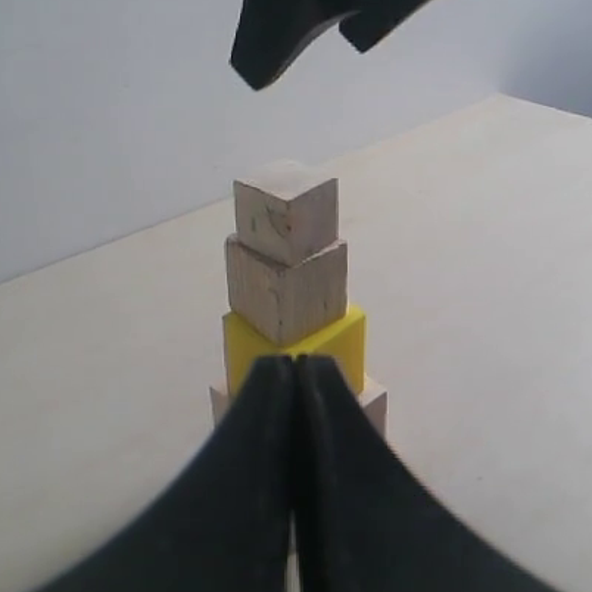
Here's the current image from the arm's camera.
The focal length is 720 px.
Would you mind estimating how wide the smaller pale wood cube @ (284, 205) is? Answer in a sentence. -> A gripper closing on the smaller pale wood cube @ (284, 205) needs an opening of about 5.4 centimetres.
